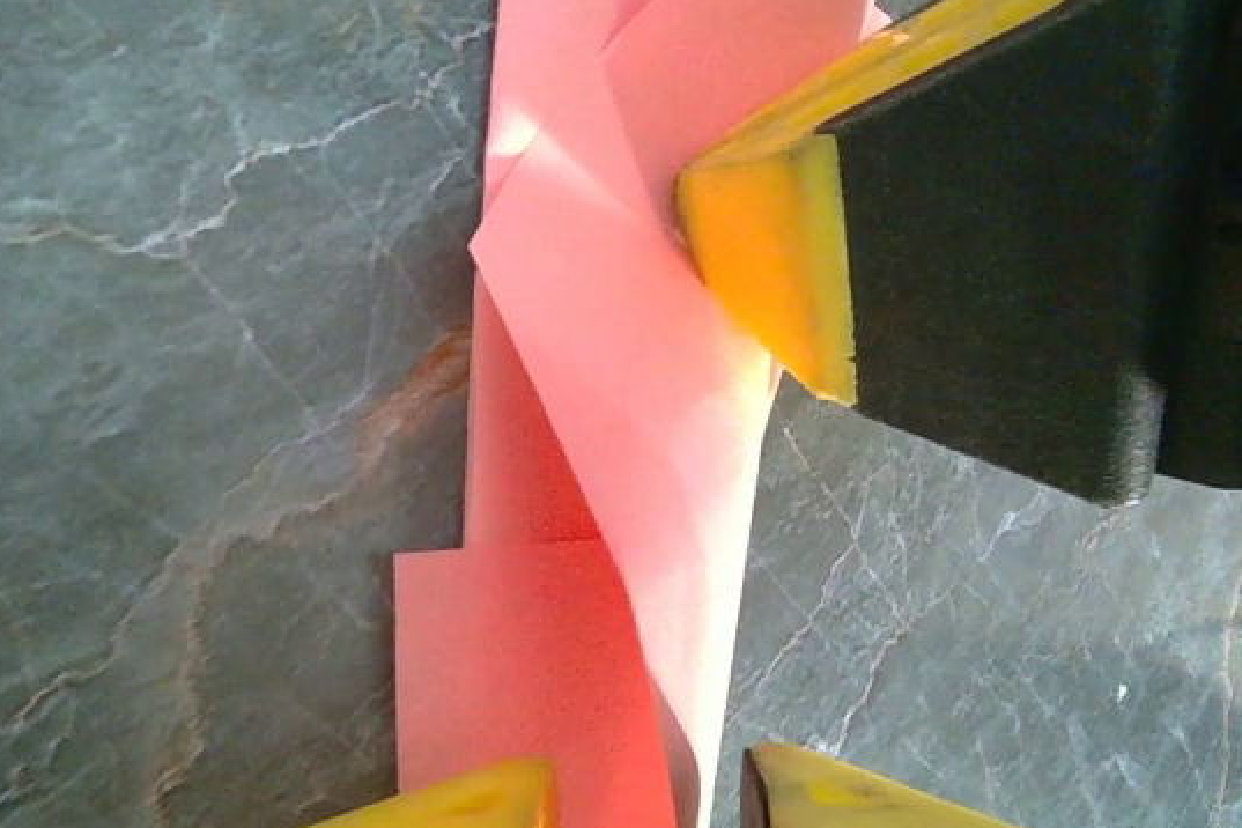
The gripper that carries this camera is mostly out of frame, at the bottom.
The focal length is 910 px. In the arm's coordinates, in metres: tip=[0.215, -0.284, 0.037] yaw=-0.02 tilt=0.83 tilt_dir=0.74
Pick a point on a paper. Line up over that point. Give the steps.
Paper: pixel (581, 664)
Spot straight below the gripper: (526, 749)
Offset right in the picture ≈ 0.008 m
Offset up in the picture ≈ 0.010 m
Picture right, in the arm's axes = (cos(yaw), sin(yaw)) = (cos(-0.02), sin(-0.02)) = (1.000, -0.020)
Picture up, in the arm's axes = (-sin(yaw), cos(yaw)) = (0.020, 1.000)
Move = offset right × picture right + offset up × picture up = 0.008 × (1.000, -0.020) + 0.010 × (0.020, 1.000) = (0.008, 0.010) m
New position = tip + move = (0.215, -0.284) + (0.008, 0.010) = (0.223, -0.274) m
Length of the move = √(0.008² + 0.010²) = 0.013 m
Already lined up (within 0.02 m)? 0.013 < 0.02, so yes
